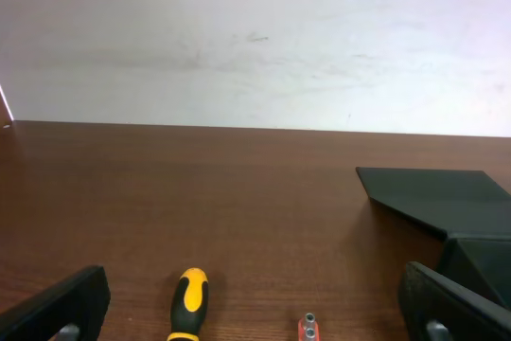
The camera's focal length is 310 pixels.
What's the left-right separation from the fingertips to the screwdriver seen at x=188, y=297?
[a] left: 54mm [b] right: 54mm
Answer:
a
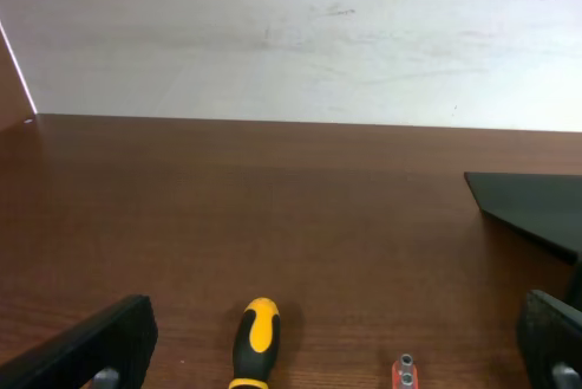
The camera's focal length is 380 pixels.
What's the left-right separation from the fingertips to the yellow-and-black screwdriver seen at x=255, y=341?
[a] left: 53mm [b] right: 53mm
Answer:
a
